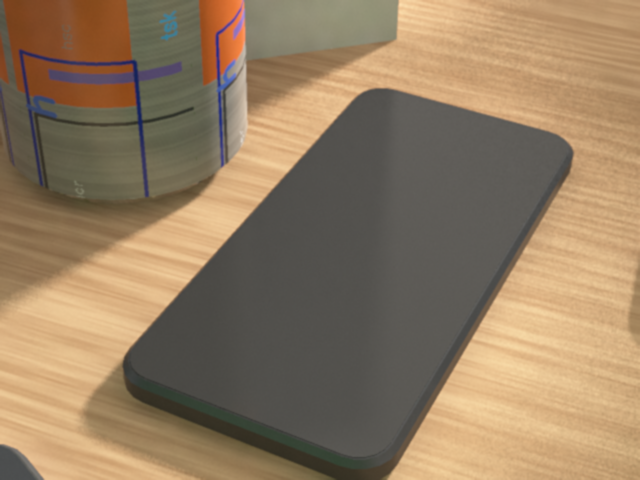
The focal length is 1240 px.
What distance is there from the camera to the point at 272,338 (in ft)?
1.009

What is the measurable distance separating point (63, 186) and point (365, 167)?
0.088 metres

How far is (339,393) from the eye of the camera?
0.293 metres

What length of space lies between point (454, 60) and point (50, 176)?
0.152 metres

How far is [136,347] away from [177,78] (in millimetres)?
78

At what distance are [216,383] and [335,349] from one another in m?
0.031

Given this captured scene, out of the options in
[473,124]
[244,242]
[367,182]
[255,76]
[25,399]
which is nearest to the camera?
[25,399]

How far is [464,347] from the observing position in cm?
31.3

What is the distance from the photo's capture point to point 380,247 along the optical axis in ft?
1.102

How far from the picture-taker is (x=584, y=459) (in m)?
0.289

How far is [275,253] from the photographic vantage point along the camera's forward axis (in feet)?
1.094

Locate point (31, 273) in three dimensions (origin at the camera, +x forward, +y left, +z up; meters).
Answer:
(0.338, 0.079, -0.009)

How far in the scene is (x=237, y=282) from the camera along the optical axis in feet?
1.063

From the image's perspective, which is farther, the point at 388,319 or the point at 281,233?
the point at 281,233

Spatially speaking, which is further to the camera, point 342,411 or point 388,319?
point 388,319

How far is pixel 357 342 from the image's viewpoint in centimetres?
30.7

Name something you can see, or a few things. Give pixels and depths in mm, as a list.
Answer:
- phone (353, 284): 324 mm

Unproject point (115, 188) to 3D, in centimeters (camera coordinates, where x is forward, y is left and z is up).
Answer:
(35.2, 5.8, 1.5)
